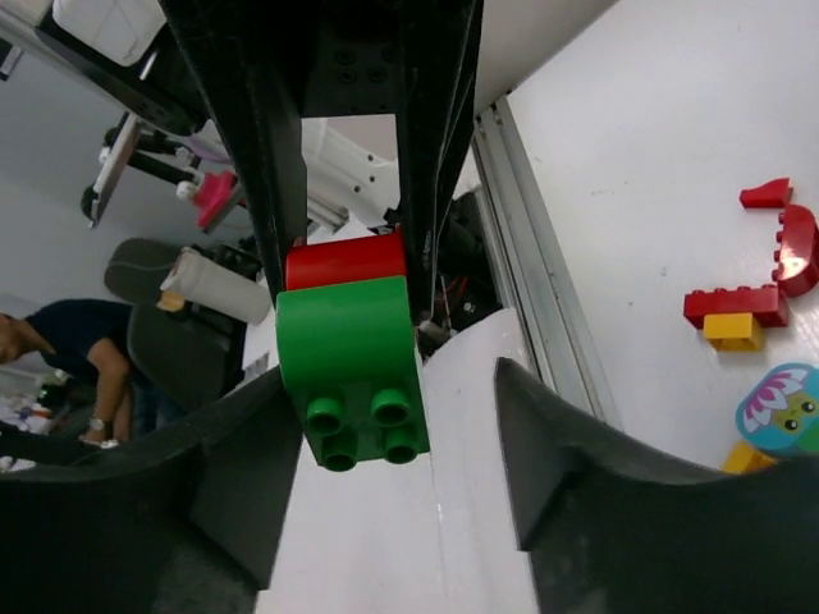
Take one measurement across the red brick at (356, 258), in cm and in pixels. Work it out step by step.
Physical size: about 3.1 cm
Edges: (286, 269), (403, 252)
Apparent size = sqrt((403 - 286)^2 + (269 - 252)^2) = 118 px
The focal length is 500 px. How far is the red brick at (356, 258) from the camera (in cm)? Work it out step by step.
Distance = focal length * physical size / apparent size = 500 * 3.1 / 118 = 13.1 cm
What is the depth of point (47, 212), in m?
2.39
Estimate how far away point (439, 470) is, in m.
0.54
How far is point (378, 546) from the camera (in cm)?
56.6
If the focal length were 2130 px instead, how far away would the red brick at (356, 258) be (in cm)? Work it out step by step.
Distance = focal length * physical size / apparent size = 2130 * 3.1 / 118 = 56.0 cm
